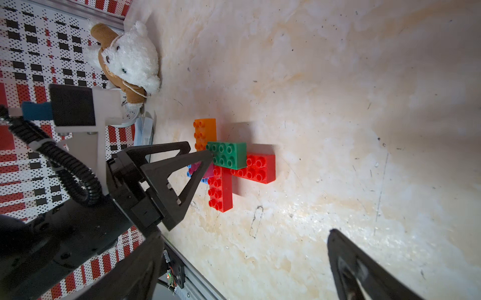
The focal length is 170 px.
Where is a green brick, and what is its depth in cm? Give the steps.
Location: (229, 152)
Edge pixels: (225, 167), (226, 142)
Size in the image = √((226 − 225)² + (167 − 142)²) = 25 px
Actual size ≈ 3.1 cm
Distance from the camera = focal length × actual size ÷ size in the image = 170 × 3.1 ÷ 25 = 21.1 cm
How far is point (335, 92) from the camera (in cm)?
16.1
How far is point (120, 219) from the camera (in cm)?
16.7
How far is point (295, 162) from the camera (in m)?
0.196
